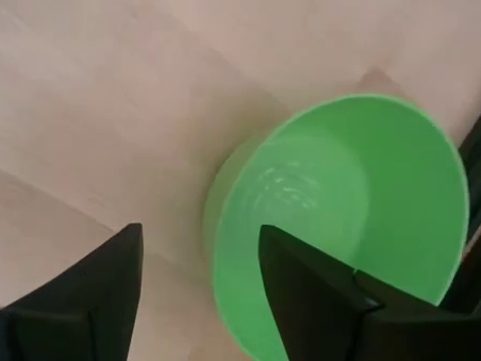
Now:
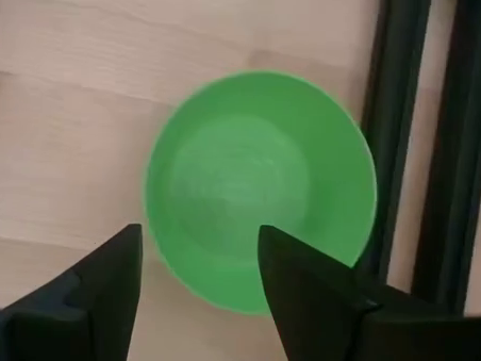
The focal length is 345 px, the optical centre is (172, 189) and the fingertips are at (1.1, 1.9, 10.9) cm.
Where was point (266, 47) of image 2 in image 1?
[386, 69]
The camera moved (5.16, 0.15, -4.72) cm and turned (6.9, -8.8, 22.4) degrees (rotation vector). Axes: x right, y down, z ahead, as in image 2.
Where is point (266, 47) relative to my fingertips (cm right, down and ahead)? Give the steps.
Same point in image 1: (386, 69)
Lens distortion: small
Corrected for the turn = (386, 69) rotated by (-6.9, 8.8, -22.4) degrees = (392, 18)
Shift in x = 392 − 266 = 126 px
Pixels from centre = 392 − 172 = 220 px
Depth = (focal length × move right − pixels from centre × move ahead) ÷ shift = (345 × 5.16 − 220 × (-4.72)) ÷ 126 = (1780.2 − (-1038.4)) ÷ 126 = 2818.6 ÷ 126 = 22.4 cm
Right of the camera = (x − centre x) × depth ÷ focal length = (266 − 172) × 22.4 ÷ 345 = 6.1 cm
Down from the camera = (y − centre y) × depth ÷ focal length = (47 − 189) × 22.4 ÷ 345 = -9.2 cm
From the fingertips = (right, down, depth) − fingertips = (6.1, -9.2, 22.4) − (1.1, 1.9, 10.9) = (5.0, -11.1, 11.5) cm
Would closing now pinch that exact spot? no
